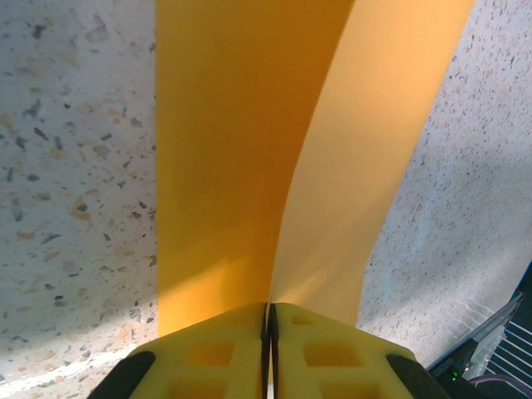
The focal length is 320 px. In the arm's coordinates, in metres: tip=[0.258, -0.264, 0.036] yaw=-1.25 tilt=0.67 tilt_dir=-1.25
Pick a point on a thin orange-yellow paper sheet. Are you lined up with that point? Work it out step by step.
Thin orange-yellow paper sheet: at (259, 78)
Where the gripper would land if lowered vertically: (224, 272)
Offset right in the image ≈ 0.016 m
Offset up in the image ≈ 0.062 m
Image right, in the arm's axes = (cos(yaw), sin(yaw)) = (cos(-1.25), sin(-1.25)) = (0.315, -0.949)
Image up, in the arm's axes = (-sin(yaw), cos(yaw)) = (0.949, 0.315)
Move = offset right · image right + offset up · image up = 0.016 · (0.315, -0.949) + 0.062 · (0.949, 0.315) = (0.064, 0.004) m
Target = tip + move = (0.258, -0.264) + (0.064, 0.004) = (0.322, -0.260) m
Length of the move = √(0.064² + 0.004²) = 0.064 m
Lined up (within 0.02 m)? 0.064 ≥ 0.02, so no
